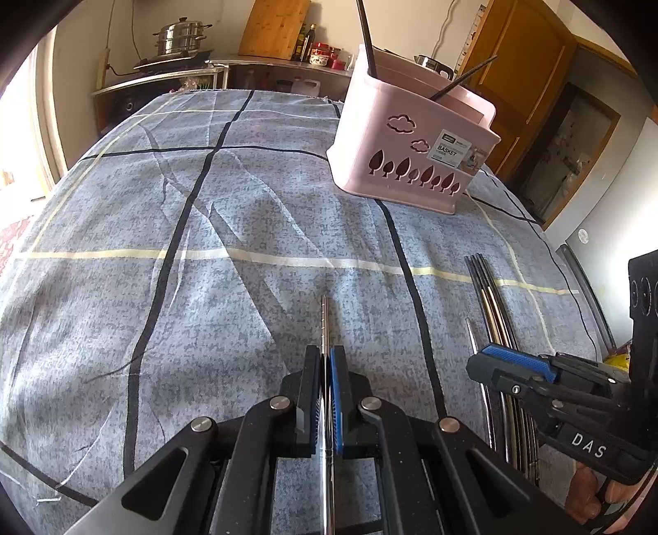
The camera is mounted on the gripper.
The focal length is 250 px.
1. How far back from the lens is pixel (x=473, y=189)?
around 12.9 inches
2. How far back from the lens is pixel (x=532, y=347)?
around 6.7 inches
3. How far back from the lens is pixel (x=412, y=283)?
around 6.8 inches
